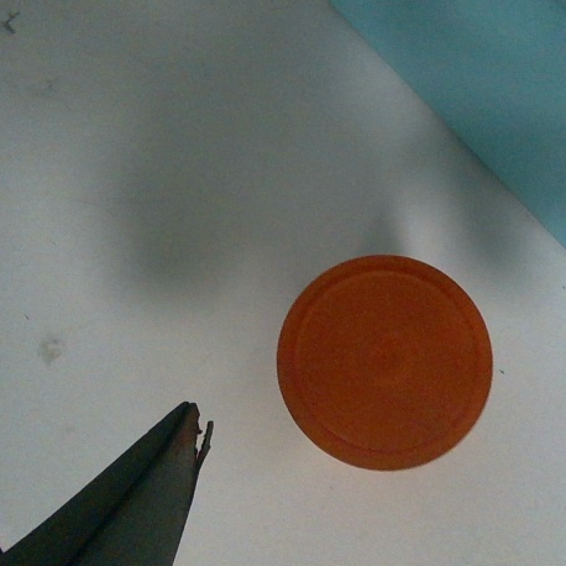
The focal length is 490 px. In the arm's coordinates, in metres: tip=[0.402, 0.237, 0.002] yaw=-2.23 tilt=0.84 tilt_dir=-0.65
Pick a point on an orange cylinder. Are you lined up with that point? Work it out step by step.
Orange cylinder: at (386, 360)
Where the gripper would land if lowered straight down: (376, 407)
Offset right in the picture ≈ 0.002 m
Offset up in the picture ≈ 0.009 m
Picture right, in the arm's axes = (cos(yaw), sin(yaw)) = (cos(-2.23), sin(-2.23)) = (-0.612, -0.790)
Picture up, in the arm's axes = (-sin(yaw), cos(yaw)) = (0.790, -0.612)
Move = offset right × picture right + offset up × picture up = 0.002 × (-0.612, -0.790) + 0.009 × (0.790, -0.612) = (0.006, -0.007) m
Goal = tip + move = (0.402, 0.237) + (0.006, -0.007) = (0.408, 0.230) m
Length of the move = √(0.006² + (-0.007)²) = 0.009 m
Lined up (within 0.02 m)? 0.009 < 0.02, so yes
